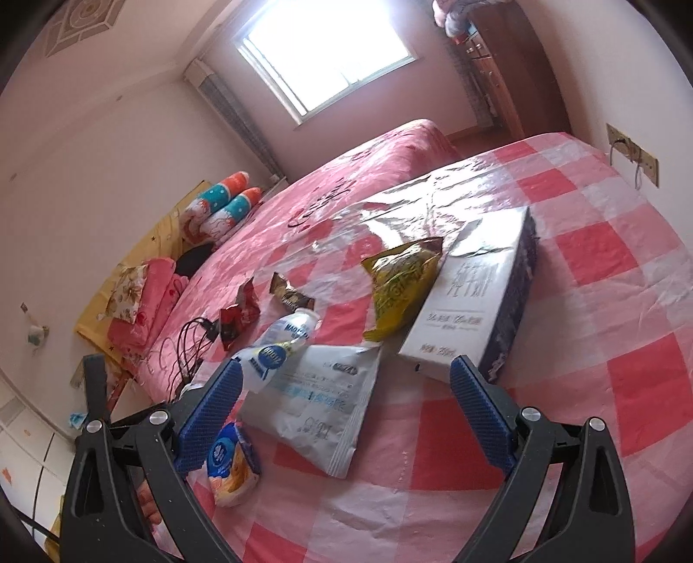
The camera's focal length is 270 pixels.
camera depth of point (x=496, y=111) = 5 ft
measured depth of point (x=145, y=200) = 6 ft
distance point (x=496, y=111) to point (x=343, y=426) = 8 ft
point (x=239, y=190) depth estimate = 7 ft
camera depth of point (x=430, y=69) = 5 ft
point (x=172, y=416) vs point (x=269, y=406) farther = point (x=269, y=406)
